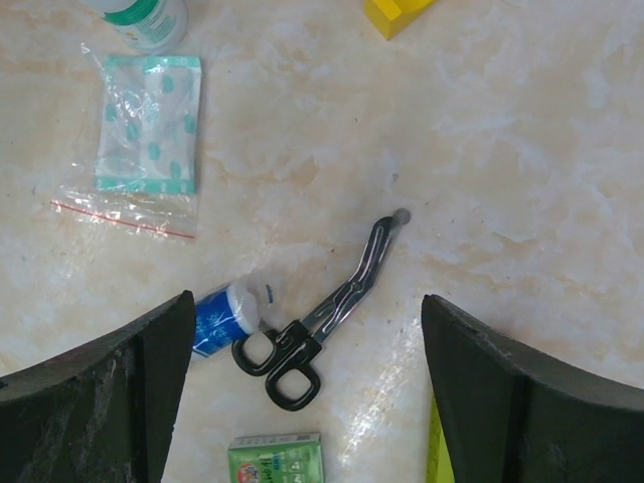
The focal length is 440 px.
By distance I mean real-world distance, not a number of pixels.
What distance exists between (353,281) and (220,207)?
3.86 inches

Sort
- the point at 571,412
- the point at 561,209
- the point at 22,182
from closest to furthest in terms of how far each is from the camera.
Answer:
the point at 571,412
the point at 561,209
the point at 22,182

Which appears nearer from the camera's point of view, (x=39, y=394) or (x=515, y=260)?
(x=39, y=394)

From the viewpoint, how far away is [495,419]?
89 millimetres

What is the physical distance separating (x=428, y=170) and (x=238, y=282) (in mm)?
138

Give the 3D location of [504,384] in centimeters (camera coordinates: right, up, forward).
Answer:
(3.6, -2.8, 8.6)

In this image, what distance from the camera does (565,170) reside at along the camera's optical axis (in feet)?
0.883

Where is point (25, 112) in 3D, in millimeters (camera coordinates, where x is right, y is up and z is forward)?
(-200, 87, 290)

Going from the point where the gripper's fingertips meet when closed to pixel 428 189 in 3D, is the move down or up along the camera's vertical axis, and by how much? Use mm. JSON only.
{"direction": "up", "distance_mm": 54}

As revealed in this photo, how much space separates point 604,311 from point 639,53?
0.525ft

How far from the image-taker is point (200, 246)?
0.931 ft

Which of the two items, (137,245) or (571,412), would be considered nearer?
(571,412)

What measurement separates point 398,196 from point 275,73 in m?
0.112

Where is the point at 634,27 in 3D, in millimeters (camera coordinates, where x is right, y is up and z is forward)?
(192, 131, 266)

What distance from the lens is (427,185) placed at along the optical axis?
27.4 centimetres

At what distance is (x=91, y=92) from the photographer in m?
0.286

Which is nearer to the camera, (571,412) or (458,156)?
(571,412)

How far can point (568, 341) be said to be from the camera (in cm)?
27.0

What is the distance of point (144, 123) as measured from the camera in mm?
281

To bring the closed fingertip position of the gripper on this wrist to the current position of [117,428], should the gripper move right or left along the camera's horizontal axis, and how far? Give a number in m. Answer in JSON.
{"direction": "left", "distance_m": 0.038}

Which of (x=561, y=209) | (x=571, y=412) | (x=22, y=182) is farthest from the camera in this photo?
(x=22, y=182)

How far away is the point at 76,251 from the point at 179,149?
99 millimetres

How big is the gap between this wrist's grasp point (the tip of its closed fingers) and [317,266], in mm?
130

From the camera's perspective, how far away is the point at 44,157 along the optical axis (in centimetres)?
29.0

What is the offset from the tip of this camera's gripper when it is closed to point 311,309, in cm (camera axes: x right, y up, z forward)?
(-0.2, -2.2, 13.1)

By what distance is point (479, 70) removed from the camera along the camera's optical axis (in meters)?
0.272
